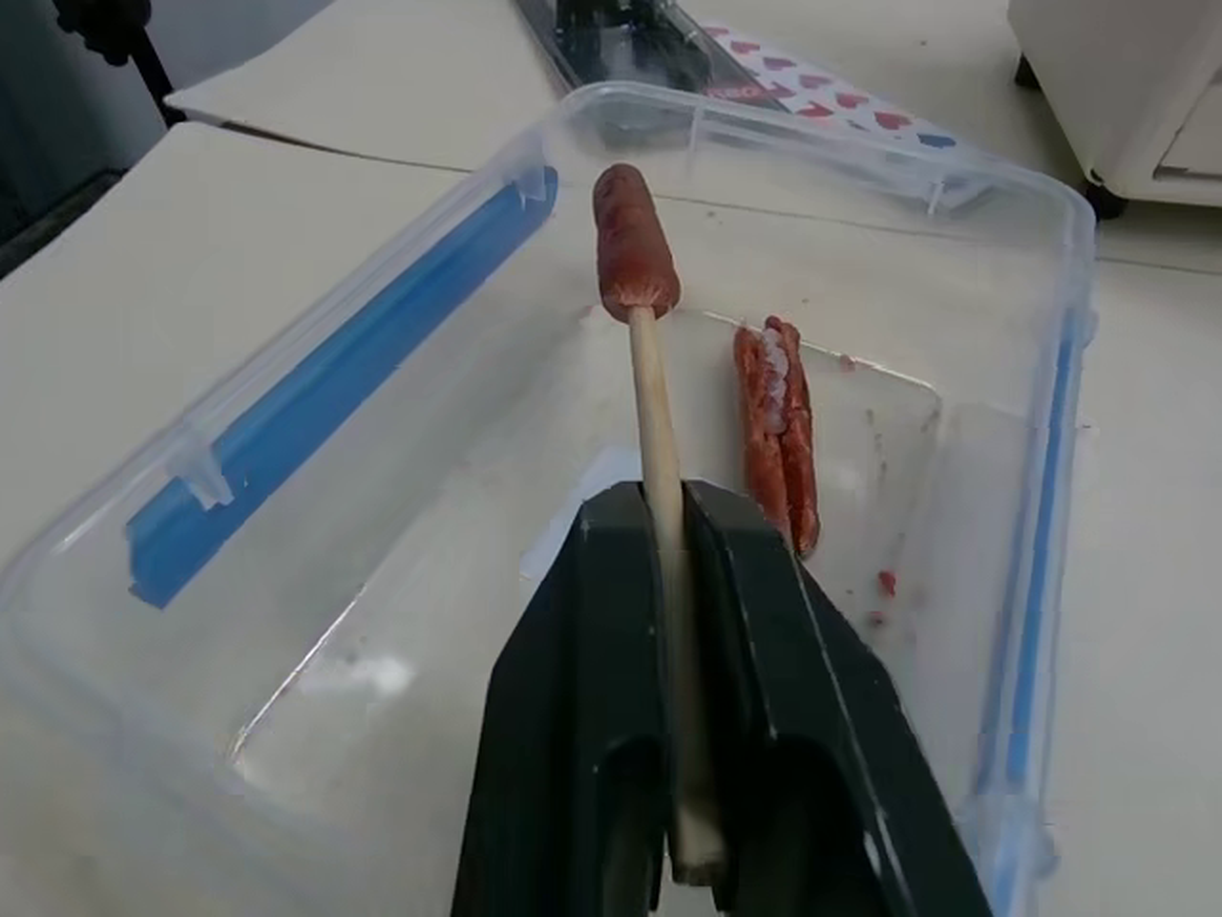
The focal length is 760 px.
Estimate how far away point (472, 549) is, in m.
0.185
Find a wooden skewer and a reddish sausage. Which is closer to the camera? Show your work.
Wooden skewer: pixel (657, 409), depth ≈ 11.1 cm
Reddish sausage: pixel (634, 241), depth ≈ 16.0 cm
Compare the depths: 11.1 < 16.0
Closer to the camera: wooden skewer
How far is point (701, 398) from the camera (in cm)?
21.8
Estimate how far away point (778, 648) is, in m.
0.064
